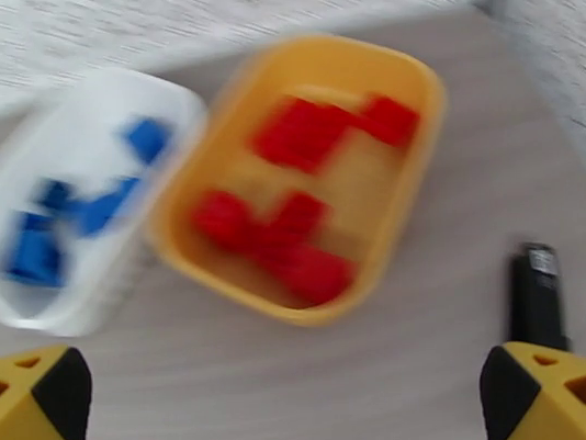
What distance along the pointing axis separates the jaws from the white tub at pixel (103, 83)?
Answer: ~35.2 cm.
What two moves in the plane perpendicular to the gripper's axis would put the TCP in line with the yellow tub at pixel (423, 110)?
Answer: Right: 11.1 cm; down: 6.1 cm.
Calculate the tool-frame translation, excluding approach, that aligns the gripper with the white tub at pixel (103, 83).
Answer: Left: 18.7 cm; down: 5.0 cm.
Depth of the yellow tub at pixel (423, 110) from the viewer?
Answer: ~39.0 cm.
